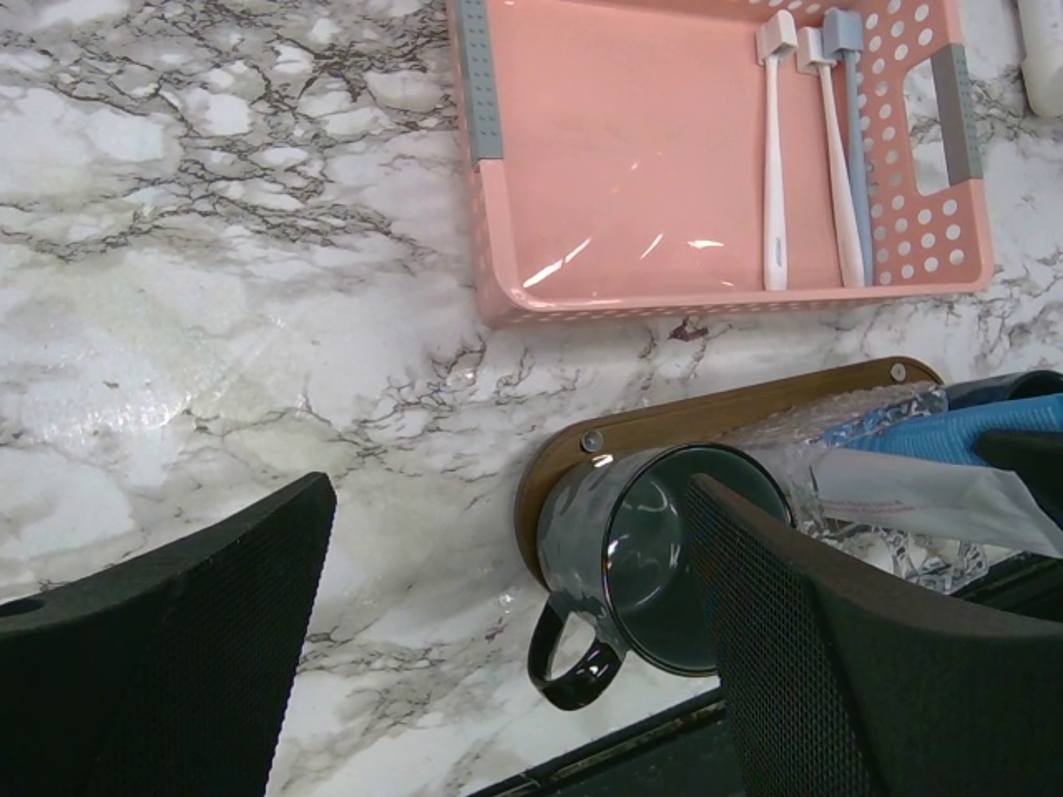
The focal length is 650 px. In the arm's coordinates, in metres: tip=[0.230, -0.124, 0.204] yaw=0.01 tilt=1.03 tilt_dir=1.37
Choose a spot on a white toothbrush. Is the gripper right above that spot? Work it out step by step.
White toothbrush: at (776, 37)
Where the gripper would land: (396, 488)
Gap right in the image ≈ 0.223 m
Gap up in the image ≈ 0.281 m
Image right, in the arm's axes = (cos(yaw), sin(yaw)) = (cos(0.01), sin(0.01)) = (1.000, 0.010)
Image up, in the arm's axes = (-sin(yaw), cos(yaw)) = (-0.010, 1.000)
Move = gap right × image right + gap up × image up = 0.223 × (1.000, 0.010) + 0.281 × (-0.010, 1.000) = (0.220, 0.283) m
New position = tip + move = (0.230, -0.124) + (0.220, 0.283) = (0.450, 0.159) m
Length of the move = √(0.220² + 0.283²) = 0.358 m
Lined up (within 0.02 m)? 0.358 ≥ 0.02, so no
